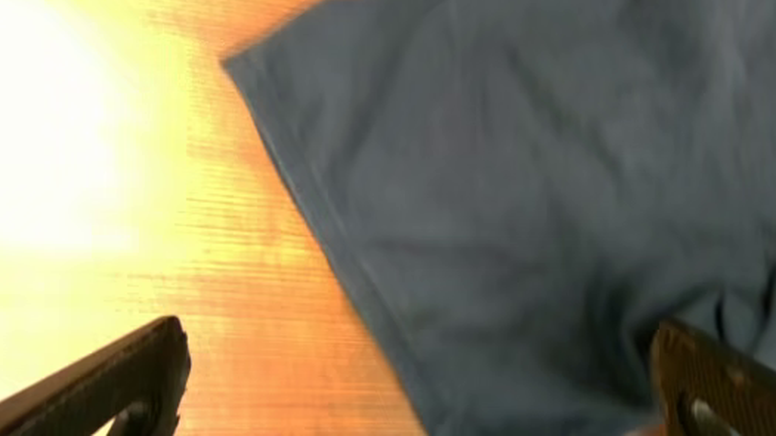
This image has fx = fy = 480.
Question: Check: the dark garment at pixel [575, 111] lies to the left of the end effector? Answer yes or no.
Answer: no

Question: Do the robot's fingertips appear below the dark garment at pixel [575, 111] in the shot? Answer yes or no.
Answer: yes

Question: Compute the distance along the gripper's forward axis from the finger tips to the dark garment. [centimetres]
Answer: around 17.8 centimeters

